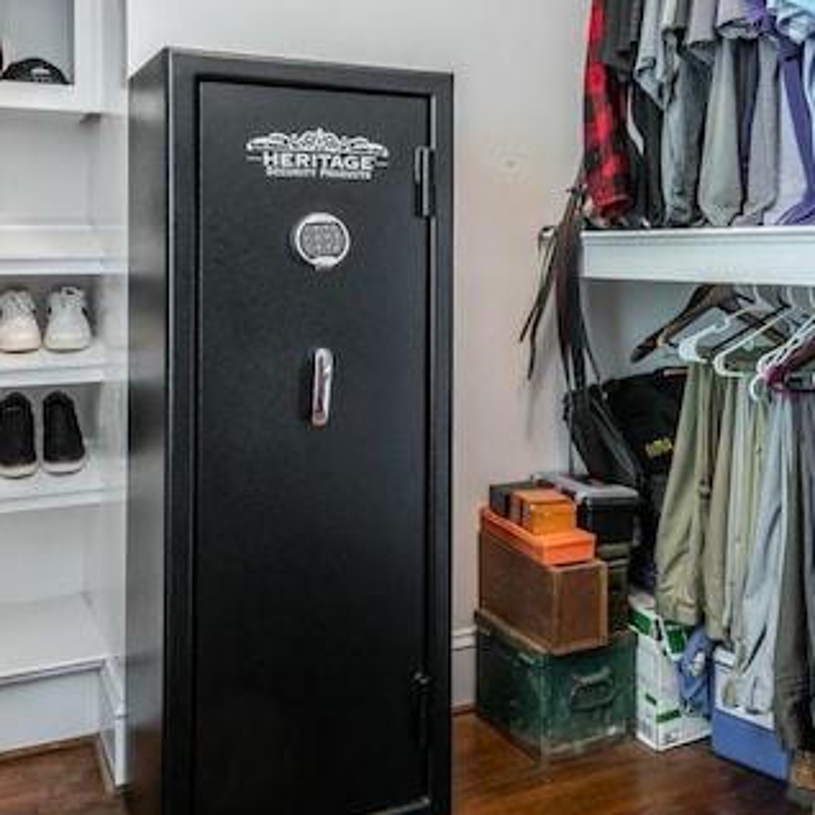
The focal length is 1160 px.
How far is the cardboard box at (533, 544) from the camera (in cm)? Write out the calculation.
Edges: (479, 531), (596, 555)
Real size across the line of sight: about 26.5 cm
Size in pixels = sqrt((596 - 479)^2 + (555 - 531)^2) = 119 px
Distance from the camera = focal length * real size / size in pixels = 1160 * 26.5 / 119 = 258.3 cm
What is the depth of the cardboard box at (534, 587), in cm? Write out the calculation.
Edges: (477, 590), (608, 590)
Real size across the line of sight: about 28.7 cm
Size in pixels = 608 - 477 = 131 px
Distance from the camera = focal length * real size / size in pixels = 1160 * 28.7 / 131 = 254.1 cm
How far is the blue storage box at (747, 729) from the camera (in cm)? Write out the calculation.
Edges: (713, 655), (787, 782)
Real size across the line of sight: about 31.4 cm
Size in pixels = sqrt((787 - 713)^2 + (782 - 655)^2) = 147 px
Distance from the camera = focal length * real size / size in pixels = 1160 * 31.4 / 147 = 247.8 cm
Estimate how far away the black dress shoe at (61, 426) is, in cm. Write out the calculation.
Edges: (62, 391), (64, 472)
Real size across the line of sight: about 19.1 cm
Size in pixels = sqrt((64 - 62)^2 + (472 - 391)^2) = 81 px
Distance from the camera = focal length * real size / size in pixels = 1160 * 19.1 / 81 = 273.5 cm
